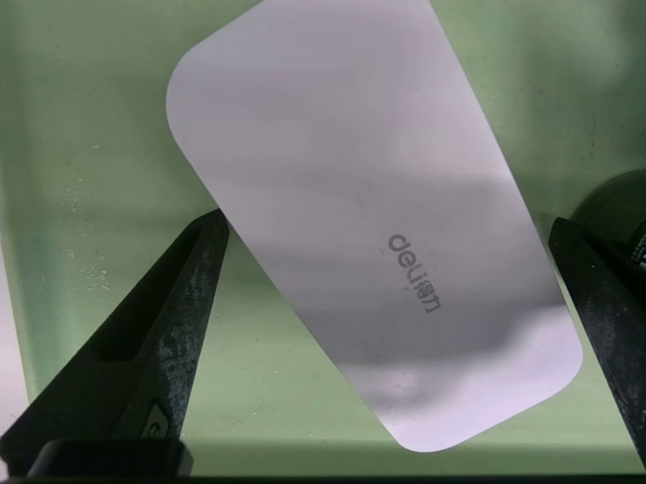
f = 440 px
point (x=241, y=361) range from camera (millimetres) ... 144
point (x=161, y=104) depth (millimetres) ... 114
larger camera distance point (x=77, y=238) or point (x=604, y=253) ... point (x=77, y=238)
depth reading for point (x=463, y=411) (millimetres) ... 118
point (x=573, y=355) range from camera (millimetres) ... 114
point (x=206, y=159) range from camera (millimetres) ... 94
